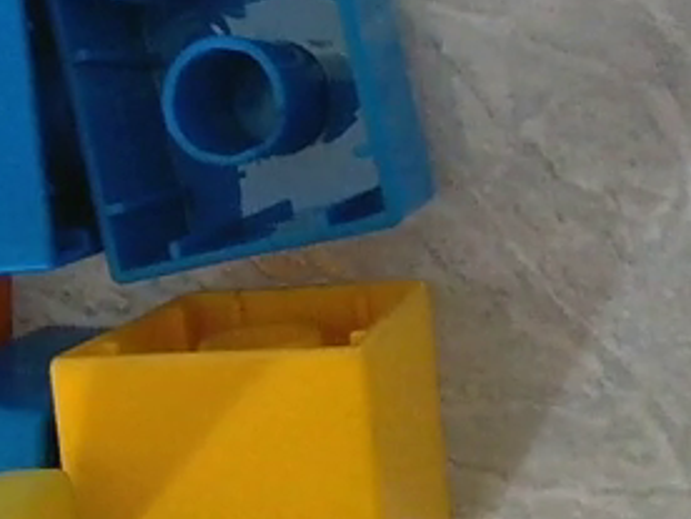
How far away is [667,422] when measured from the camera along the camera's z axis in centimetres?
11.4

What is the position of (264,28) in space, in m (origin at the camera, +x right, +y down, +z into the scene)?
(-0.010, -0.028, 0.115)

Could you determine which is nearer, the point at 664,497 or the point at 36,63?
the point at 36,63

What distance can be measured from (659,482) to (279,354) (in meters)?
0.051

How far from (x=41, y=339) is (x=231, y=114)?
4.2 cm

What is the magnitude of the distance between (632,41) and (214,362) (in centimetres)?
5.8

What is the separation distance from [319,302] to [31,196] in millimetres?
36

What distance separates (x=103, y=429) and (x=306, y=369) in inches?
0.83

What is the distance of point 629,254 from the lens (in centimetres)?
11.1

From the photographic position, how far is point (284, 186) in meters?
0.120

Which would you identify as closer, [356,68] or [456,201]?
[356,68]

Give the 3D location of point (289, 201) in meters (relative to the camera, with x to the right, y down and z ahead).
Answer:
(-0.007, -0.007, 0.120)

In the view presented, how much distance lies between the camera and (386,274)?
12.0 centimetres

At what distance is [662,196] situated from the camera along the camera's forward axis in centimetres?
10.9

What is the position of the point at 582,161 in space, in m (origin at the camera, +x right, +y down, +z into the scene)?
(0.027, -0.011, 0.111)

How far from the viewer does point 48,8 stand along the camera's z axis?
9.5 cm

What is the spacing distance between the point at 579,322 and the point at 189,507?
48 millimetres

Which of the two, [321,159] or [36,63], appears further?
[321,159]

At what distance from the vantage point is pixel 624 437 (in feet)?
0.378

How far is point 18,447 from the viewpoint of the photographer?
3.95 inches

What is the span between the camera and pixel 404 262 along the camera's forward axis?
11.9 cm
